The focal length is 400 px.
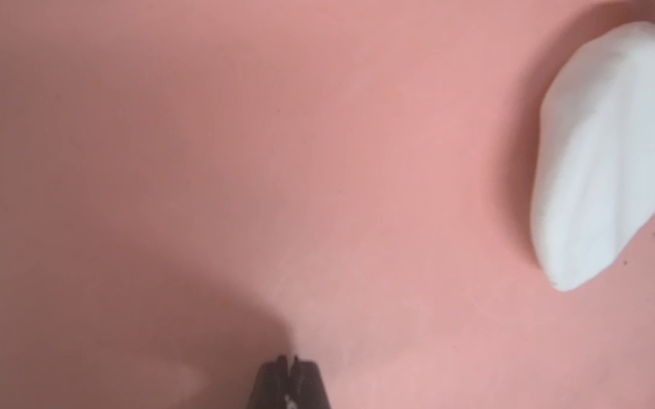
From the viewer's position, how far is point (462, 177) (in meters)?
0.113

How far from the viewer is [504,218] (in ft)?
0.404

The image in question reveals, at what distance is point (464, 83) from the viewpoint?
0.106 m

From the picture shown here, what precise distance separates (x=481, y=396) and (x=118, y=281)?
0.370 feet

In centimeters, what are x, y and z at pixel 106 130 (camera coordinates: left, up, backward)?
(4.3, 1.4, -7.2)

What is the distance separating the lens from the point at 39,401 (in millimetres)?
79

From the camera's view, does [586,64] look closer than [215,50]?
No

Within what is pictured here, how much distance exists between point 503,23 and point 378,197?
5.6 centimetres

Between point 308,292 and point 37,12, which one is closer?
point 37,12

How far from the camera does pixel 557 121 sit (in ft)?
0.364

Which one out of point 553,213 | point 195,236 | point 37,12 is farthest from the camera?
point 553,213

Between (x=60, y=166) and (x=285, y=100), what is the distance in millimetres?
47

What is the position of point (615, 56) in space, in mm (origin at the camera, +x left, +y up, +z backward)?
(-75, 37, -110)

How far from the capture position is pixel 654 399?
18.0 centimetres

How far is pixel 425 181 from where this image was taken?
4.24 inches

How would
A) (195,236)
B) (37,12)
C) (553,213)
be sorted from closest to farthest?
(37,12)
(195,236)
(553,213)

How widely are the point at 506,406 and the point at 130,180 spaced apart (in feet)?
0.435

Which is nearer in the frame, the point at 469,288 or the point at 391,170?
the point at 391,170

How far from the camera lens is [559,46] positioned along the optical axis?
0.118m

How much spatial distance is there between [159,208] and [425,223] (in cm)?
6.8

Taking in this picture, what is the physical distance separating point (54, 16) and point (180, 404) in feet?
0.263

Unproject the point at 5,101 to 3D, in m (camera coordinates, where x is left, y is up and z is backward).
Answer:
(0.058, 0.017, -0.064)

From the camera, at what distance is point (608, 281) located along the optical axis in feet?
0.496
